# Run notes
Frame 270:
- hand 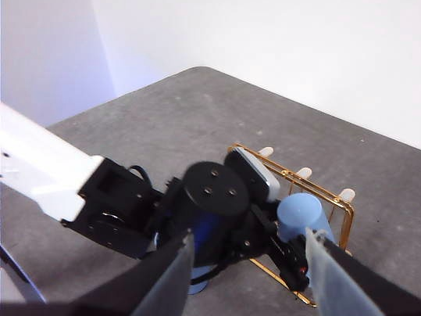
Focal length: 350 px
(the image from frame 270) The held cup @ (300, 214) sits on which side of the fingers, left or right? right
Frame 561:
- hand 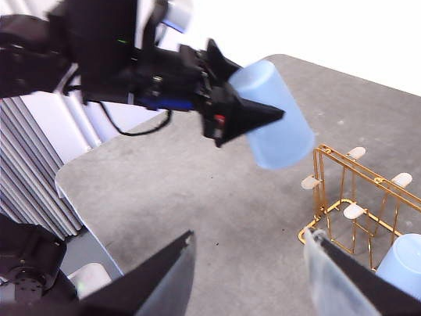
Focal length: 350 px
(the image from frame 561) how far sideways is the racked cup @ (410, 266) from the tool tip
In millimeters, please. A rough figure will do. 171 right
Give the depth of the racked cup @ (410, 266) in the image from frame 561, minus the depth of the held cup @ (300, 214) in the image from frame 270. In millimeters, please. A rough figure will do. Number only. 55
